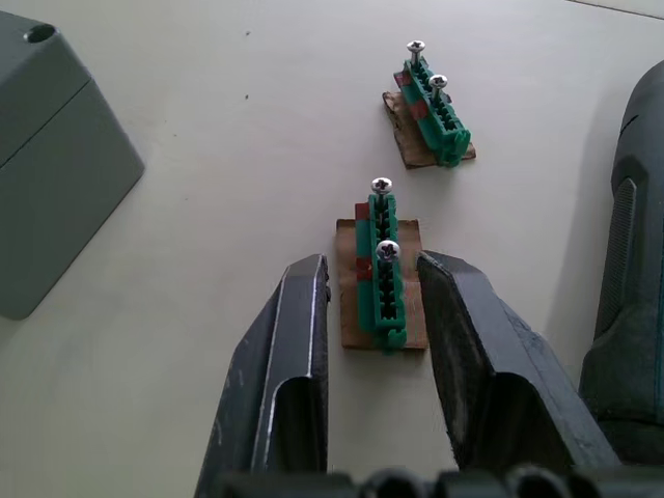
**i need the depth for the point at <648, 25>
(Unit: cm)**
Approximately 17.6 centimeters.

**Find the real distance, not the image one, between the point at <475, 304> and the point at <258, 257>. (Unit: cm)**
My estimate is 7.8 centimeters.

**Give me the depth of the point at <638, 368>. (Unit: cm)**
It's about 8.4 centimeters away.

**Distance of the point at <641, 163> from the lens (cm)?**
About 11.8 centimeters from the camera.

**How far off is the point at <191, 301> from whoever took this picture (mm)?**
Roughly 124 millimeters from the viewpoint.

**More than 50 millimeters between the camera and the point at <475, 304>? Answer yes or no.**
yes

